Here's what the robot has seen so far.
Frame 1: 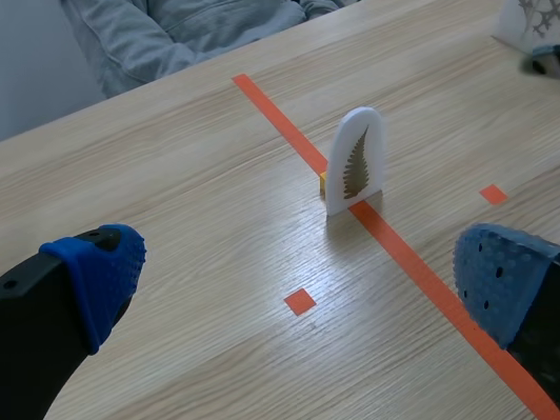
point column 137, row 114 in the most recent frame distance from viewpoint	52.9cm.
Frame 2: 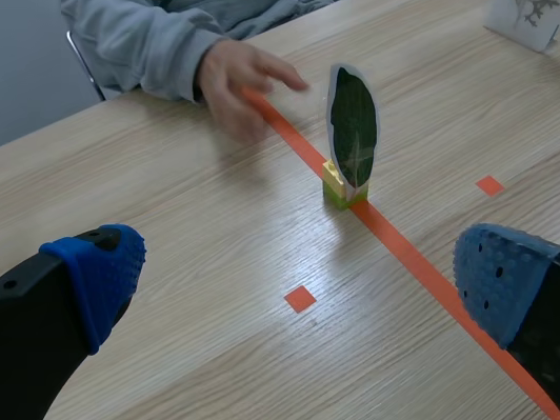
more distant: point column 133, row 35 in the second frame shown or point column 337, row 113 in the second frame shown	Point column 133, row 35 in the second frame shown.
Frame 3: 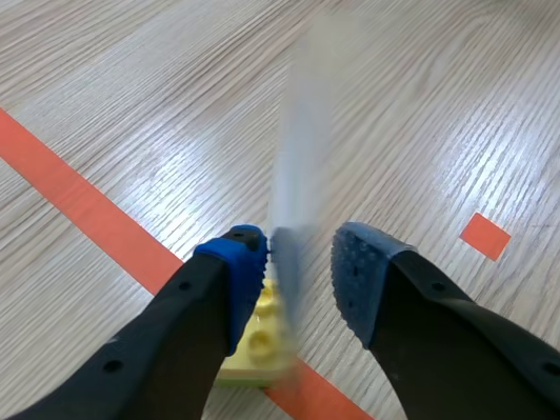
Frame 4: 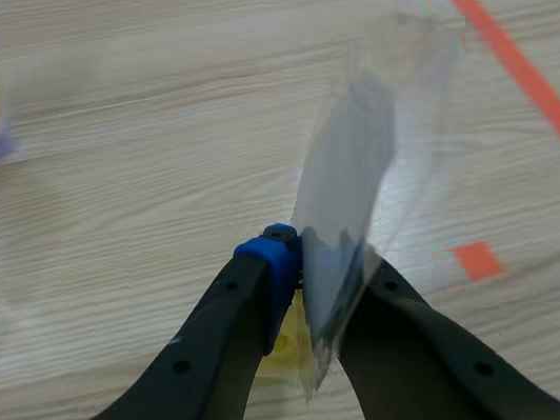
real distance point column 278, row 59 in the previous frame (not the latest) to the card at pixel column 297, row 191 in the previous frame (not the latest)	9.9cm.
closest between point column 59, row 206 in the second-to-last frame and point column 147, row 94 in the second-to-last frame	Point column 59, row 206 in the second-to-last frame.
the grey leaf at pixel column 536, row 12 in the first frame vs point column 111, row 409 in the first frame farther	The grey leaf at pixel column 536, row 12 in the first frame.
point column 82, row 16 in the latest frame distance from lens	33.8cm.
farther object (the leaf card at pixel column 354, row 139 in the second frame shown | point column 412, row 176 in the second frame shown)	Point column 412, row 176 in the second frame shown.
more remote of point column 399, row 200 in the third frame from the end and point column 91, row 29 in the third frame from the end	Point column 91, row 29 in the third frame from the end.
